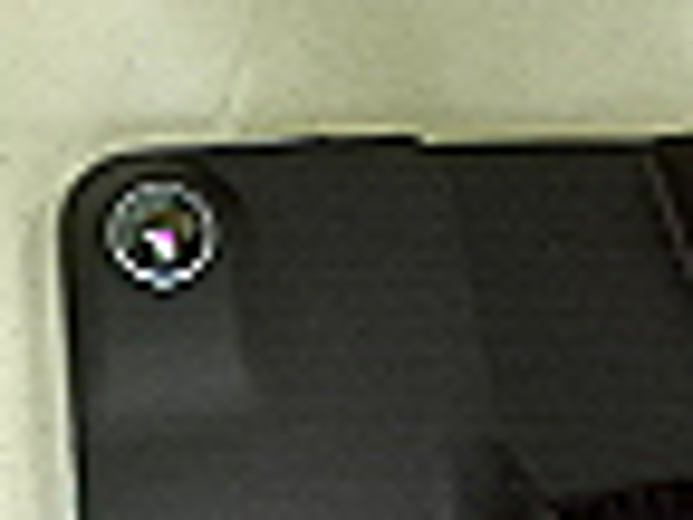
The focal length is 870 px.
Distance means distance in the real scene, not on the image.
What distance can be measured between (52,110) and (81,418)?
39.1 centimetres

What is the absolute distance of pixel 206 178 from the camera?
487mm

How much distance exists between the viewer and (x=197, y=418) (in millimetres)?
458

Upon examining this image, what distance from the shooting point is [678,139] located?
0.602m

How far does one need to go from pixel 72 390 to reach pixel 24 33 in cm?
43.0

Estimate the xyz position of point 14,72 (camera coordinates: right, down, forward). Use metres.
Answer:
(-0.276, -0.158, 0.760)

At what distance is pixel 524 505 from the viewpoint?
0.456 meters

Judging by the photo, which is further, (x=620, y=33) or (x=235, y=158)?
(x=620, y=33)

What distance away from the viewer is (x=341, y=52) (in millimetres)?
837

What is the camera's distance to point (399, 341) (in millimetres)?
485

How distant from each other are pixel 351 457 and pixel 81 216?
0.189m

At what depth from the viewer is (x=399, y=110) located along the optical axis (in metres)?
0.841

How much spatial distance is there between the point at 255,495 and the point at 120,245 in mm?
147

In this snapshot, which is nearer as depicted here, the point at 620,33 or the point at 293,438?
the point at 293,438

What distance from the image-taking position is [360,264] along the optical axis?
496mm

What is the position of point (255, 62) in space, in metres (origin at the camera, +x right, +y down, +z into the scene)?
(-0.082, -0.182, 0.813)

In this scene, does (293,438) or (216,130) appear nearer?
(293,438)

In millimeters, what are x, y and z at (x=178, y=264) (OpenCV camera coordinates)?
(-87, 2, 470)

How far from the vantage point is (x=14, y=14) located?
769 millimetres

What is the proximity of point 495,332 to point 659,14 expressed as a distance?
1.905 feet

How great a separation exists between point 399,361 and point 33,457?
36.3 centimetres
